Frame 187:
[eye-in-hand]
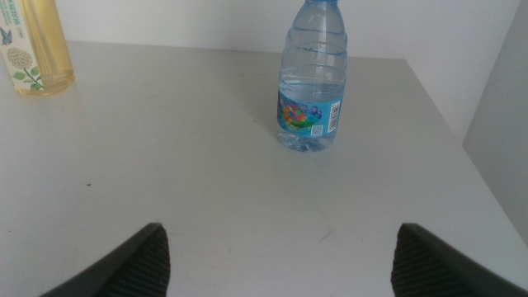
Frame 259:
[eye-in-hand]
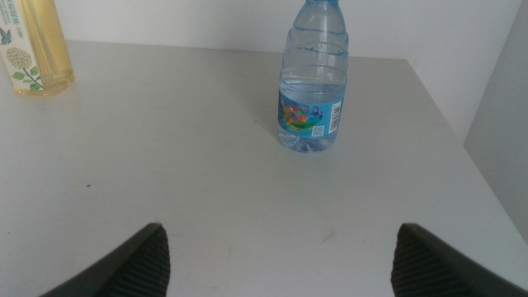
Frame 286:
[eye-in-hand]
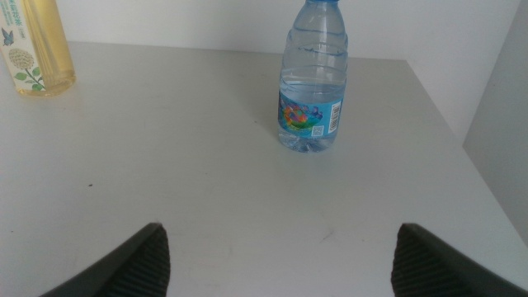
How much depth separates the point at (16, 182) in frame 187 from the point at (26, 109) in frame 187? 10.4 centimetres
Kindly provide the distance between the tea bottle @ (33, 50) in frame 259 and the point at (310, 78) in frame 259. 32.0 centimetres
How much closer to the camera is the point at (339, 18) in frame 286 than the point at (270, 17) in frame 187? 25.3 centimetres
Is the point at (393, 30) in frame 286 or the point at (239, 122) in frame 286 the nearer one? the point at (239, 122) in frame 286
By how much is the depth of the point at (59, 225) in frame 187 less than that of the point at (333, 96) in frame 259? 5.5 centimetres
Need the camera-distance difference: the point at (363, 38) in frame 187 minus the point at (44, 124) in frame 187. 17.2 centimetres
